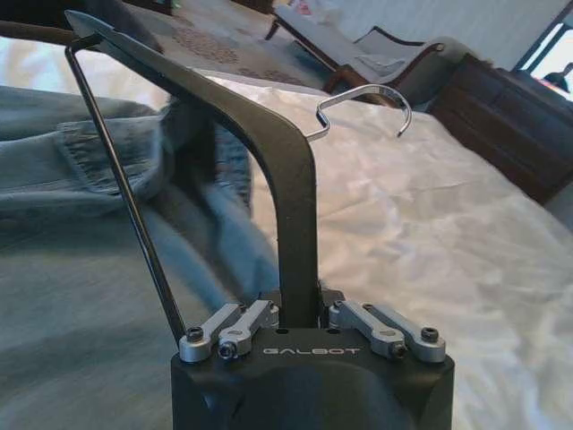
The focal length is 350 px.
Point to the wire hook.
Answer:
(351, 94)

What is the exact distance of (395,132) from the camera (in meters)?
1.173

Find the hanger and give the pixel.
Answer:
[269, 152]

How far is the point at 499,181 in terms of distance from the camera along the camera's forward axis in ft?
4.267

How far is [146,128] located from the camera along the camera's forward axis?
1.420 feet

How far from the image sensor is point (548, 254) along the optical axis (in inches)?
39.60

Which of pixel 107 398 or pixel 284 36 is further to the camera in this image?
pixel 284 36

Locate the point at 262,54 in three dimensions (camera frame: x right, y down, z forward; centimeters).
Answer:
(-19.2, -161.0, 343.2)

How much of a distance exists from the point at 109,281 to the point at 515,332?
0.629m

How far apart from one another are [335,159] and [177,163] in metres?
0.400

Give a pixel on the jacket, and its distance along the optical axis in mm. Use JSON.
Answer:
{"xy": [81, 232], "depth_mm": 391}

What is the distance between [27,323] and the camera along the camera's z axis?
309mm

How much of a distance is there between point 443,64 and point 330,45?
1037 millimetres

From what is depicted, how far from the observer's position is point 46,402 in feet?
0.922

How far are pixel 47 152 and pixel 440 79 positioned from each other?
338.4 centimetres

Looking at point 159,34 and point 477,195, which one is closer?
point 477,195

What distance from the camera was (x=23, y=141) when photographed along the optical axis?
362 mm

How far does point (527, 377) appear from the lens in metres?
0.515

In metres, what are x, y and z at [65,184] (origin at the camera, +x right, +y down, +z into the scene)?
(-0.238, -0.037, 0.382)

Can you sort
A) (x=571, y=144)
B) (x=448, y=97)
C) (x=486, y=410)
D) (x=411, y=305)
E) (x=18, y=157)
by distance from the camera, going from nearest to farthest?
1. (x=18, y=157)
2. (x=486, y=410)
3. (x=411, y=305)
4. (x=571, y=144)
5. (x=448, y=97)
